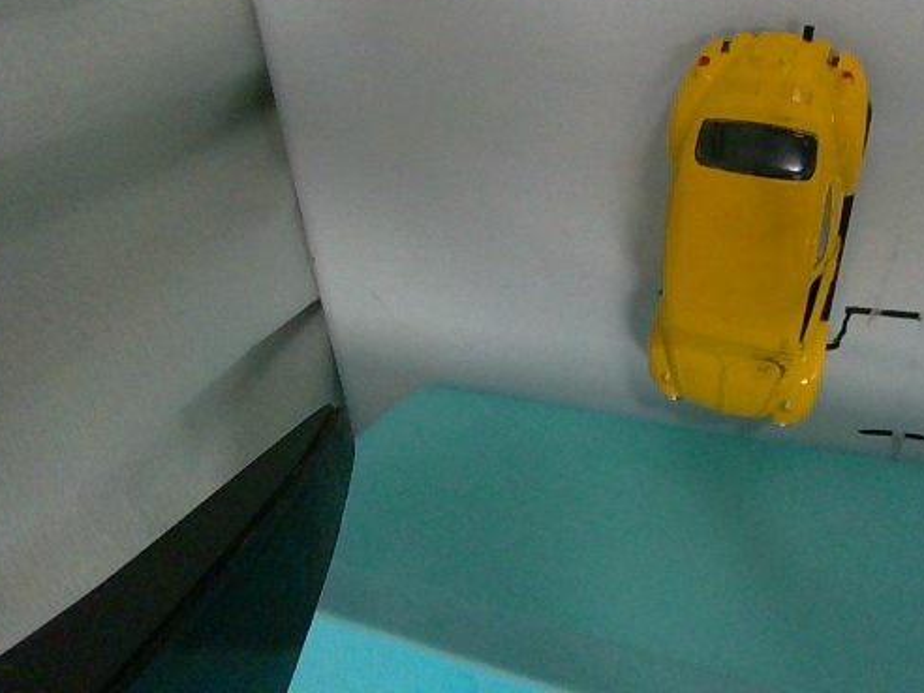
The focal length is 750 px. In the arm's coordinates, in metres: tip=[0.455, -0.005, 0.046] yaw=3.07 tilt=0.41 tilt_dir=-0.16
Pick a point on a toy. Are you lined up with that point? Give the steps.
Toy: at (772, 111)
Going straight down, the gripper lands at: (755, 198)
Gap right in the picture ≈ 0.000 m
Gap up in the picture ≈ 0.017 m
Picture right, in the arm's axes = (cos(yaw), sin(yaw)) = (cos(3.07), sin(3.07)) = (-0.997, 0.072)
Picture up, in the arm's axes = (-sin(yaw), cos(yaw)) = (-0.072, -0.997)
Move = gap right * picture right + gap up * picture up = 0.000 * (-0.997, 0.072) + 0.017 * (-0.072, -0.997) = (-0.001, -0.017) m
New position = tip + move = (0.455, -0.005) + (-0.001, -0.017) = (0.454, -0.022) m
Distance to move = sqrt((-0.001)^2 + (-0.017)^2) = 0.017 m
Lined up (within 0.02 m)? 0.017 < 0.02, so yes
